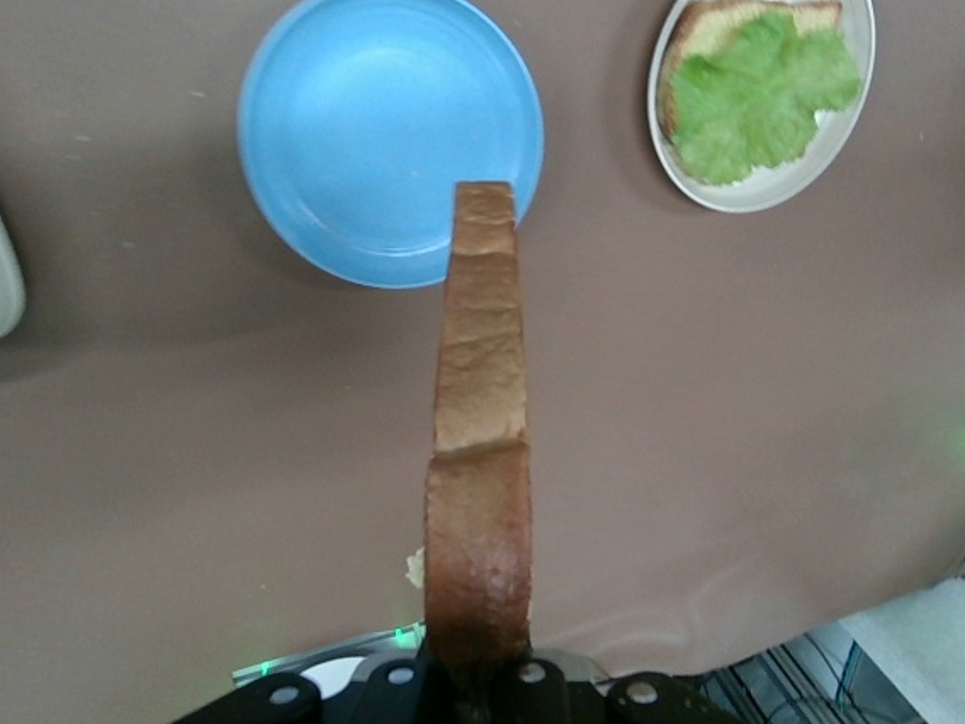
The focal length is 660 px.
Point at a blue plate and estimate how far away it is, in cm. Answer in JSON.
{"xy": [388, 94], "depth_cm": 44.0}
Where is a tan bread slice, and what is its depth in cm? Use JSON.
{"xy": [478, 543], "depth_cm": 11.8}
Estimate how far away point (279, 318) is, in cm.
49.4
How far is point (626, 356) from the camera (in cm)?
61.6
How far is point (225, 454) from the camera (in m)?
0.533
